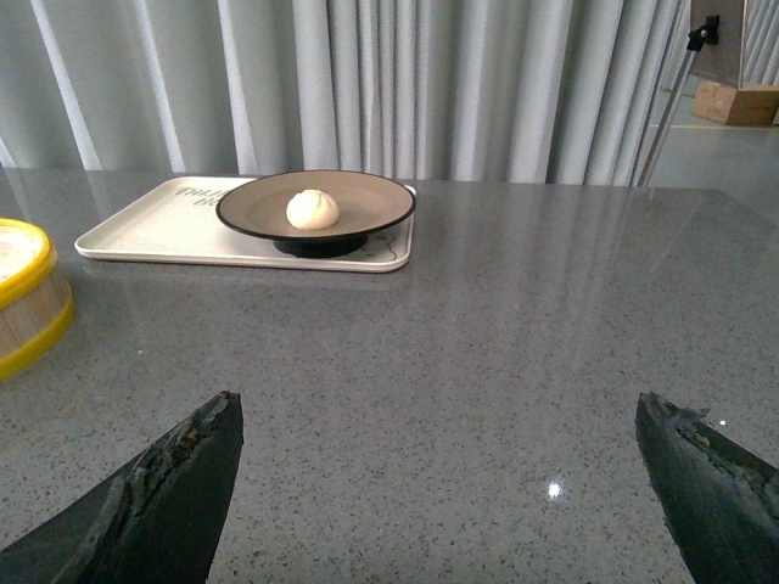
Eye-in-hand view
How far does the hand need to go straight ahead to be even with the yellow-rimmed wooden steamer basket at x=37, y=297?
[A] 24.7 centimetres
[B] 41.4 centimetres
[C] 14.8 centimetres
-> A
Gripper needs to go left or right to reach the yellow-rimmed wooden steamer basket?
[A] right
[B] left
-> B
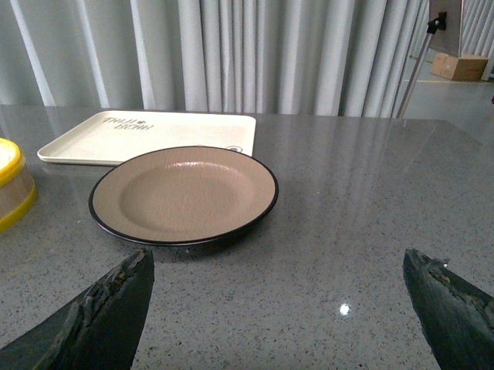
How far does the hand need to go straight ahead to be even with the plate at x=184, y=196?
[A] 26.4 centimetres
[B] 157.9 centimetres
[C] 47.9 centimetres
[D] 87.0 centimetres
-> A
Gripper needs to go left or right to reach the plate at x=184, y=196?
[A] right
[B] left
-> B
